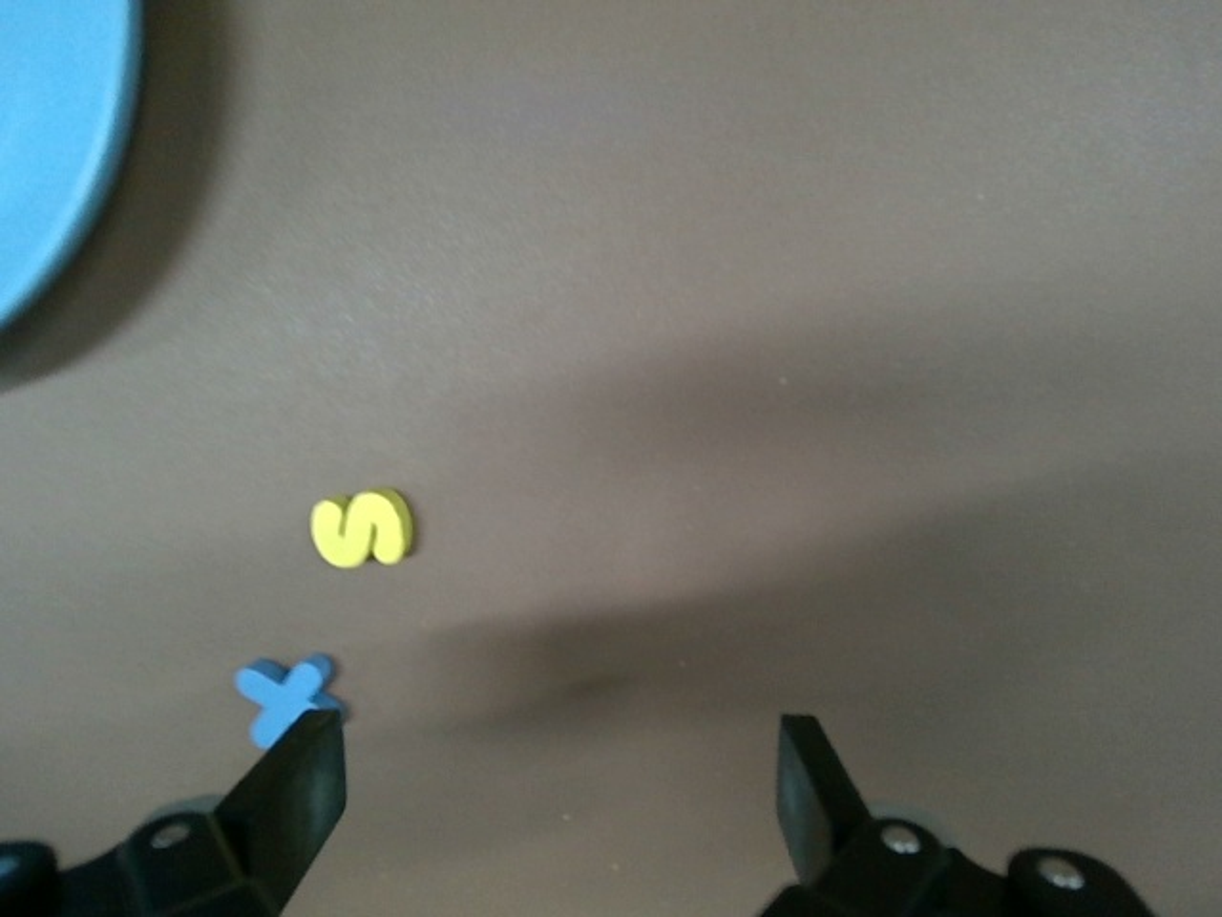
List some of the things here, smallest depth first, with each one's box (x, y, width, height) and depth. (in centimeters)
blue plate: [0, 0, 141, 327]; 18.3 cm
yellow letter s: [311, 489, 103, 80]; 19.6 cm
blue letter x: [235, 653, 111, 96]; 20.5 cm

